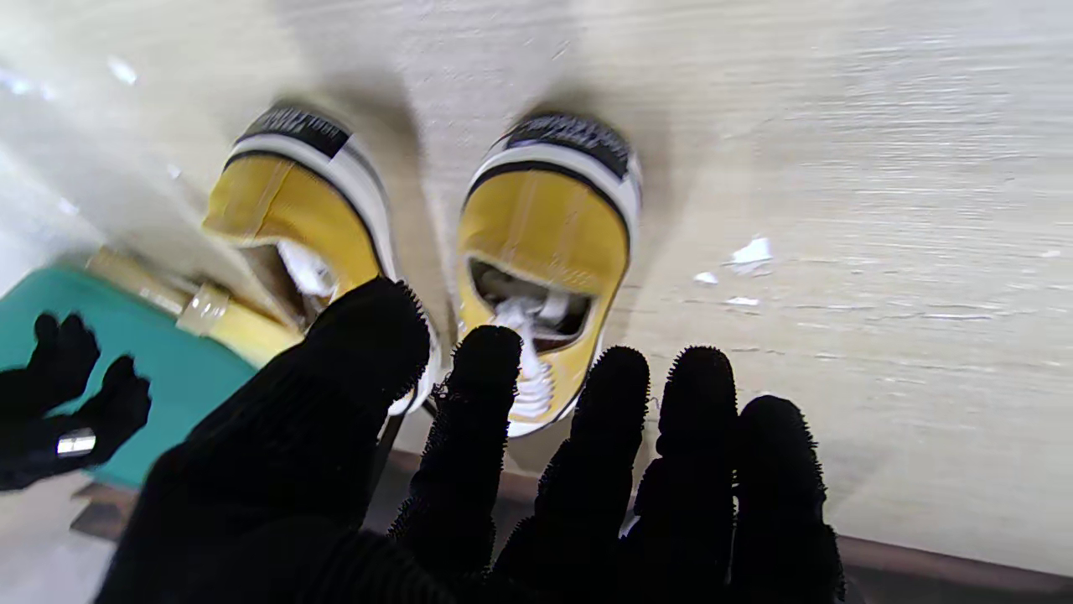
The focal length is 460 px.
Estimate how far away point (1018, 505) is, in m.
0.317
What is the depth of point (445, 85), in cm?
16.7
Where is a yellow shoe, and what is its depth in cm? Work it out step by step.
Location: (553, 202)
Edge pixels: (458, 259), (617, 290)
Size in the image = sqrt((617 - 458)^2 + (290 - 259)^2) = 162 px
True size: about 5.3 cm
Distance = focal length * true size / size in the image = 460 * 5.3 / 162 = 15.0 cm
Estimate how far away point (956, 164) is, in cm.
14.1
